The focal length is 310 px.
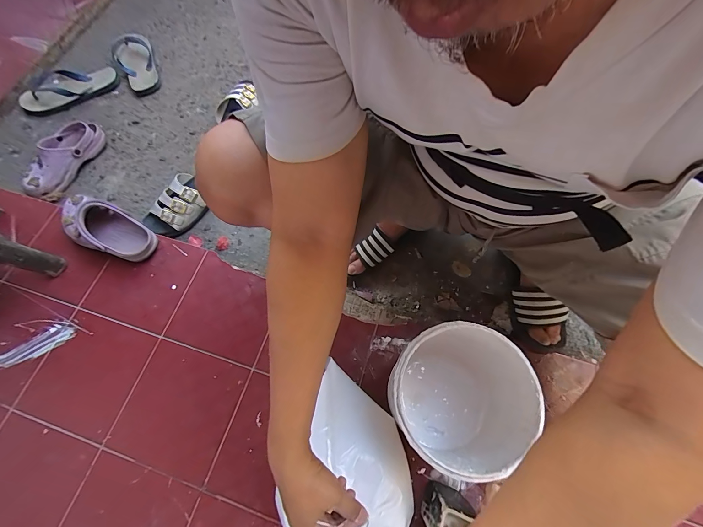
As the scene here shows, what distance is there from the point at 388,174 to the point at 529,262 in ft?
0.809

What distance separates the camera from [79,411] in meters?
0.594

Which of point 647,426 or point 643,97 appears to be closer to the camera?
point 643,97

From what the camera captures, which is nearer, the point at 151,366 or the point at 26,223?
the point at 151,366

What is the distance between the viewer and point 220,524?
51.5cm

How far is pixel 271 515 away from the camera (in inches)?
20.22

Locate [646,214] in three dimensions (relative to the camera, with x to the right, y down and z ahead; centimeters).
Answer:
(33.2, -5.5, 35.3)

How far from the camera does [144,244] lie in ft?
2.196

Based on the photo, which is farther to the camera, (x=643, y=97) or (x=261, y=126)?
(x=261, y=126)

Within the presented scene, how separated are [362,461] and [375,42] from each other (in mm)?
520

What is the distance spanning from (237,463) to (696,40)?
2.300 ft

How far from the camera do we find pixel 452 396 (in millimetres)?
572

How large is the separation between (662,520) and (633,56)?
10.66 inches

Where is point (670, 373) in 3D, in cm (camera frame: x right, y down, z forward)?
(19.2, 6.6, 18.9)

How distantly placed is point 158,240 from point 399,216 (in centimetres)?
55.3

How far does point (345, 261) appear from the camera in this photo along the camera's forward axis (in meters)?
0.357

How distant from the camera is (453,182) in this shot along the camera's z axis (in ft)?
1.220

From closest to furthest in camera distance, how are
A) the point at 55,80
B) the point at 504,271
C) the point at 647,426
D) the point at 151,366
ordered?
1. the point at 647,426
2. the point at 151,366
3. the point at 504,271
4. the point at 55,80

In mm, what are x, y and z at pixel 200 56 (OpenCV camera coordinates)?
(-499, -683, 1035)

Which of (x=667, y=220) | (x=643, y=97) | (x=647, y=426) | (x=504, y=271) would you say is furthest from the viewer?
(x=504, y=271)

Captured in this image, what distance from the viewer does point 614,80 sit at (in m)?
0.173

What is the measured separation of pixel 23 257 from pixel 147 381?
359mm

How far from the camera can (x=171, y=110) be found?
92.4 centimetres
